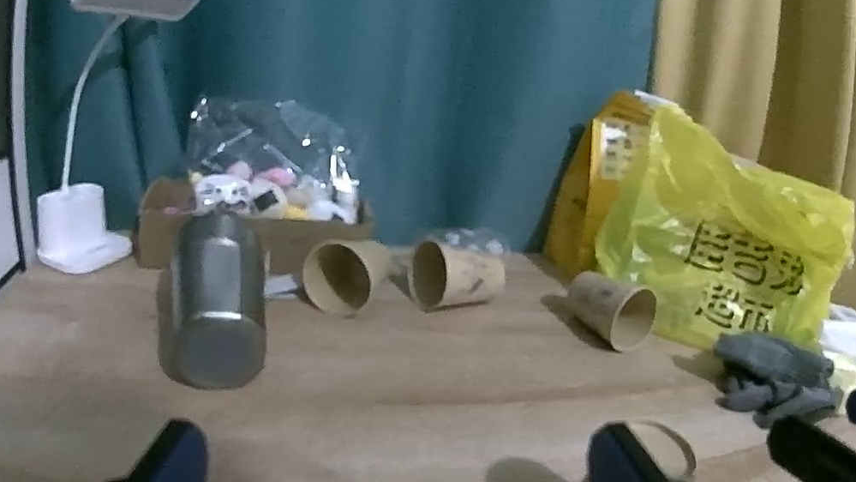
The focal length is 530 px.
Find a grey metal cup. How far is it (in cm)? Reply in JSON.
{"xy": [217, 343], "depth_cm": 34.5}
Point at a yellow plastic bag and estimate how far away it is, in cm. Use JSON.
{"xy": [736, 247], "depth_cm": 51.2}
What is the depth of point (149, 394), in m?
0.349
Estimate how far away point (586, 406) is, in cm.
40.7
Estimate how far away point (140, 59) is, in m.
0.494
